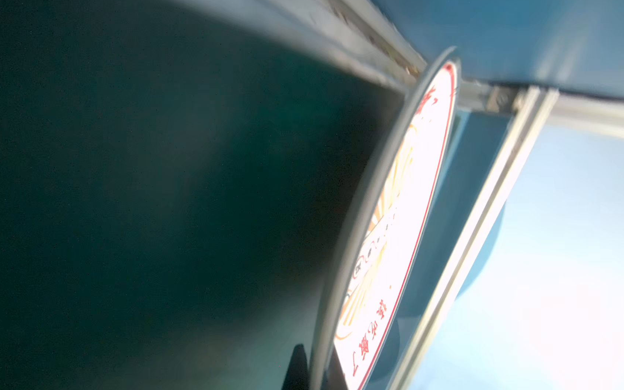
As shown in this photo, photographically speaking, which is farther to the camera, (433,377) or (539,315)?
(433,377)

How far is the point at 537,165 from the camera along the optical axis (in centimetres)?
33.1

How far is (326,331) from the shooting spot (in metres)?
0.071

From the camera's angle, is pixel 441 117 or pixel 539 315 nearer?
pixel 441 117

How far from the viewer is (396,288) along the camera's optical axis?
0.583ft

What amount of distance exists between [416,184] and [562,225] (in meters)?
0.336

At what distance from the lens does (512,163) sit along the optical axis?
0.311 m

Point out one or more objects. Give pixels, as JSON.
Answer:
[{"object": "sunburst plate", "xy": [395, 234]}]

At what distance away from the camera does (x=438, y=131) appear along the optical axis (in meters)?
0.134

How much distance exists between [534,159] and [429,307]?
251 mm

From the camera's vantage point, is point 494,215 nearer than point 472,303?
Yes

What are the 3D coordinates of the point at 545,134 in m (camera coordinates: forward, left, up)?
(0.320, -0.298, 0.072)

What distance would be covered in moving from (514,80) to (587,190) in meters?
0.170

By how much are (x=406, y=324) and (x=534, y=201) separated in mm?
270

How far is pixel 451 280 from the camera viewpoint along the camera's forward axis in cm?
38.4

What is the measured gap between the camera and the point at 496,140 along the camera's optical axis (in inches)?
13.07

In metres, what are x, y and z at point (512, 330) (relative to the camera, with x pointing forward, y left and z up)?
(0.384, -0.317, -0.201)

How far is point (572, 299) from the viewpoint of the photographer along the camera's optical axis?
1.105 feet
